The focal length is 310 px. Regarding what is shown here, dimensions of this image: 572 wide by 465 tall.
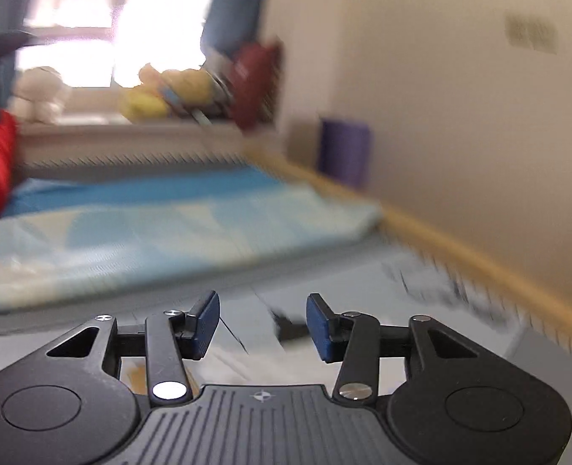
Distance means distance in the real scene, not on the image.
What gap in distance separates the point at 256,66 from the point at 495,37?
0.896 metres

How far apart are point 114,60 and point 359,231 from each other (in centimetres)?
177.4

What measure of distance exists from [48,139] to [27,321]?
2.639 ft

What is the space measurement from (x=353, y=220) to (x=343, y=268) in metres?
0.201

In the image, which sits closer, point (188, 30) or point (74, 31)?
point (74, 31)

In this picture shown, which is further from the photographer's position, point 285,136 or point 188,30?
point 188,30

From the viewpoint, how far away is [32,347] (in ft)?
0.803

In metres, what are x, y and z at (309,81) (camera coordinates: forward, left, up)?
(1.268, -0.112, 0.654)

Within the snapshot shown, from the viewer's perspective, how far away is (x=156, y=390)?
0.184 feet

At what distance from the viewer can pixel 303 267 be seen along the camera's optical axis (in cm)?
52.1

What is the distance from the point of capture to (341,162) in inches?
44.48

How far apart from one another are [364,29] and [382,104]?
1.186 feet

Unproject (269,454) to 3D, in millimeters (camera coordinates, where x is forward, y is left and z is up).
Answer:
(42, 2, -36)

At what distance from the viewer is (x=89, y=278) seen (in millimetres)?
357

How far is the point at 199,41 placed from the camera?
1.449 meters

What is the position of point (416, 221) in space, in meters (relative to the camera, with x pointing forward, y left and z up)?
(0.686, -0.301, 0.023)

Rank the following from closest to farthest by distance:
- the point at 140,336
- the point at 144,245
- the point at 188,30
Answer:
the point at 140,336 → the point at 144,245 → the point at 188,30

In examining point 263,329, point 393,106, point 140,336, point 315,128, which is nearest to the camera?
point 140,336

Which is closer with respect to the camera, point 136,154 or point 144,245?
point 144,245

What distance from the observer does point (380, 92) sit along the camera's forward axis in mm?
1113

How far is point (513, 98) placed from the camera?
70.9 cm

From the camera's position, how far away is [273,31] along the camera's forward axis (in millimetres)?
1257

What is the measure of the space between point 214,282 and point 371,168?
0.926m
